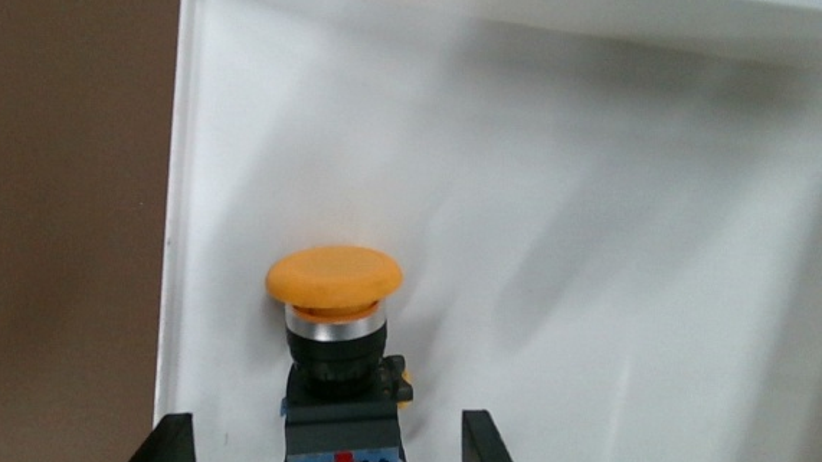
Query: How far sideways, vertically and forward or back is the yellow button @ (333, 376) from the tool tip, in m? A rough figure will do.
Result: 0.00 meters to the right, 0.02 meters up and 0.01 meters back.
